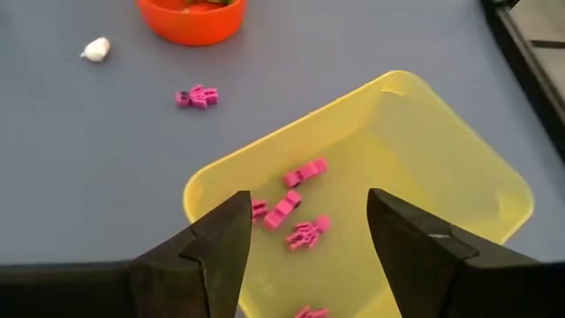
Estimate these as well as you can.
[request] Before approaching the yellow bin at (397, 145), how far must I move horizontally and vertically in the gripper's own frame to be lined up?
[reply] Move 8.9 centimetres right and 2.1 centimetres down.
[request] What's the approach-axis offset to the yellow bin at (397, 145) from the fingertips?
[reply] 14.2 centimetres or so.
